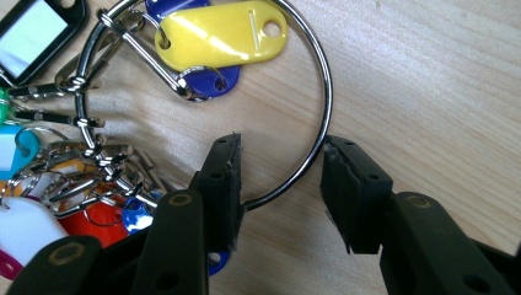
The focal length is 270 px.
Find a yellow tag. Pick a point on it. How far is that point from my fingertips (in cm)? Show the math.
Where the fingertips would meet: at (281, 162), depth ≈ 11.2 cm
Yellow tag: at (232, 33), depth ≈ 9.6 cm
Ahead = object depth - fingertip depth = 9.6 - 11.2 = -1.6 cm
Right of the fingertips ≈ -1.9 cm
Down from the fingertips ≈ -4.7 cm
Distance = √(ahead² + right² + down²) = √((-1.6)² + (-1.9)² + (-4.7)²) = 5.3 cm
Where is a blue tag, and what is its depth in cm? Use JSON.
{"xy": [15, 160], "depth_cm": 10.2}
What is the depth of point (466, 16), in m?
0.101
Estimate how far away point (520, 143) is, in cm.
10.9
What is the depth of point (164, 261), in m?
0.051
